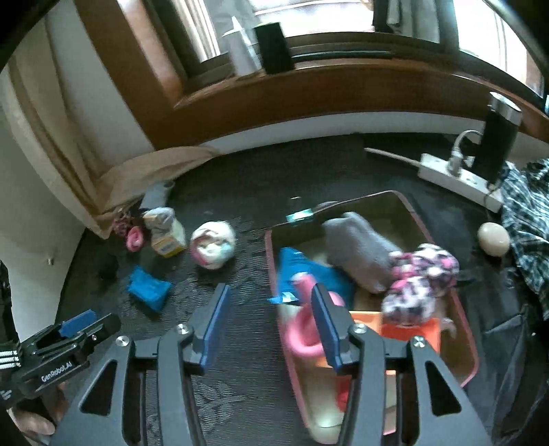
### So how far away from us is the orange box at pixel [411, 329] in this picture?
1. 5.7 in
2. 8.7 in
1

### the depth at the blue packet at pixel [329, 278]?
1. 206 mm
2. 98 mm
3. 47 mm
1

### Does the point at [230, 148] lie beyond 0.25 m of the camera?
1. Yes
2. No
1

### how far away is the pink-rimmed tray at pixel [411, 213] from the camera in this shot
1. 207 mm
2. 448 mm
1

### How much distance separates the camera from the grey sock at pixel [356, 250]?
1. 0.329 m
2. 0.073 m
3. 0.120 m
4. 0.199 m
4

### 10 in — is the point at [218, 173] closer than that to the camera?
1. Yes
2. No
2

